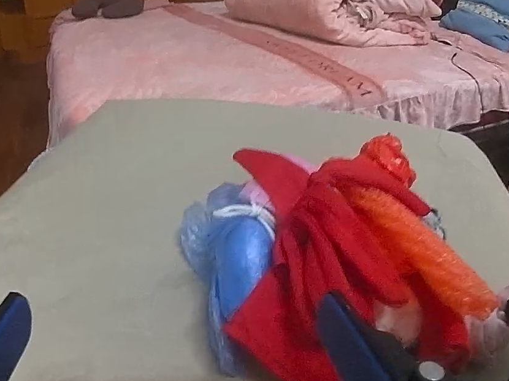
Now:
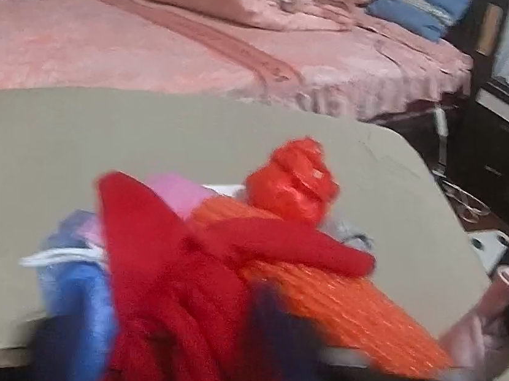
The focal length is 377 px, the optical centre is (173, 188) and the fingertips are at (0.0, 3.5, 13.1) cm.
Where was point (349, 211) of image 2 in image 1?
[423, 192]
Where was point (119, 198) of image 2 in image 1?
[257, 164]
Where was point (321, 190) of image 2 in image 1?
[401, 173]
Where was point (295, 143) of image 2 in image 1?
[379, 138]
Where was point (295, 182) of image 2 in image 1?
[381, 166]
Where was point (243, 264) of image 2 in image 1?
[351, 190]
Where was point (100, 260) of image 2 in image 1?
[245, 208]
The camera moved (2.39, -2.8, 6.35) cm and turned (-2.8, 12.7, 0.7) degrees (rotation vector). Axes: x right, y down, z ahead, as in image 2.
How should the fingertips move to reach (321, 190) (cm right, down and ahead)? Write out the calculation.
In image 1: (401, 173)
Lens distortion: too large to triangulate
Depth by eye ~ 20.9 cm
Right of the camera ~ 8.7 cm
Down from the camera ~ 0.2 cm
Offset = (right, down, depth) - fingertips = (8.7, 0.2, 20.9) - (0.0, 3.5, 13.1) = (8.7, -3.3, 7.8) cm
Between the fingers? no
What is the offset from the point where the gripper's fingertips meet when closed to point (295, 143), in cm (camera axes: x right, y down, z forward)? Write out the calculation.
In image 1: (379, 138)
Lens distortion: too large to triangulate
Depth by eye ~ 23.9 cm
Right of the camera ~ 8.1 cm
Down from the camera ~ -2.9 cm
Offset = (right, down, depth) - fingertips = (8.1, -2.9, 23.9) - (0.0, 3.5, 13.1) = (8.1, -6.4, 10.8) cm
Between the fingers? no
